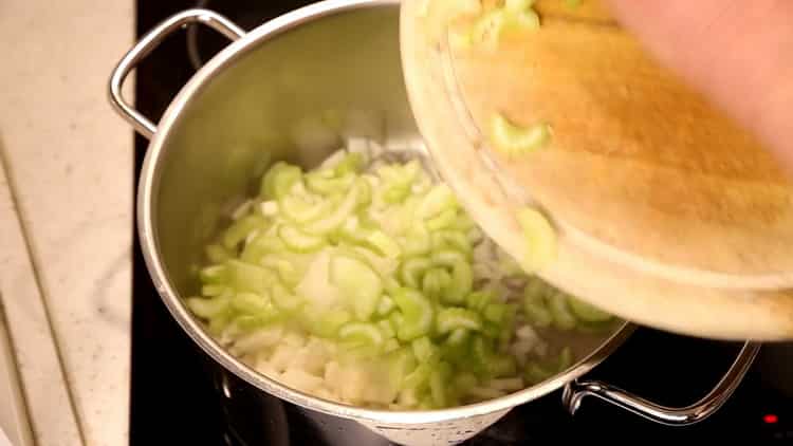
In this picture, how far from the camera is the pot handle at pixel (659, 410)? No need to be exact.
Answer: 54 centimetres
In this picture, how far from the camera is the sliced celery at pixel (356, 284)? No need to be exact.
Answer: 65 centimetres
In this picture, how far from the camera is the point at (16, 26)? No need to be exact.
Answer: 74 centimetres
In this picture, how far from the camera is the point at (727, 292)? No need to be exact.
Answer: 48 centimetres
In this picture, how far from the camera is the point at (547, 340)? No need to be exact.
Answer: 66 centimetres
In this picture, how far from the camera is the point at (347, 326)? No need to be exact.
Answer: 64 centimetres
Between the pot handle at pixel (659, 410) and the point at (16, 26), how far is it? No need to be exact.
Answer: 43 centimetres
